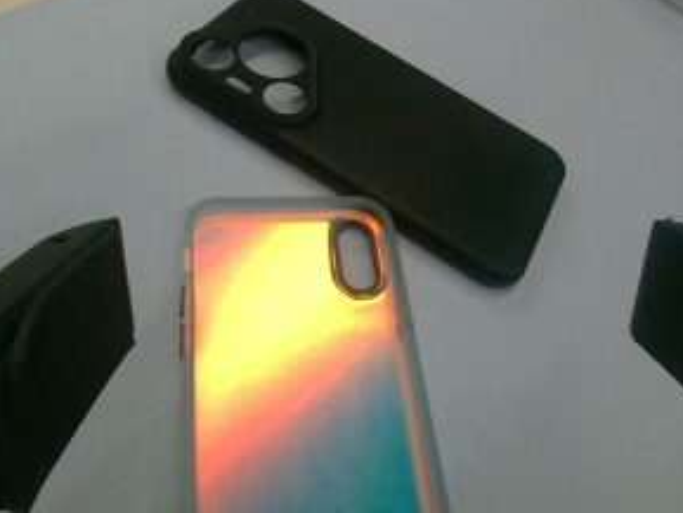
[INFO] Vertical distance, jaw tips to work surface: 7.2 centimetres
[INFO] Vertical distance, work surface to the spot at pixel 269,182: 0.0 centimetres
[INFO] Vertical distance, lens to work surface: 16.7 centimetres
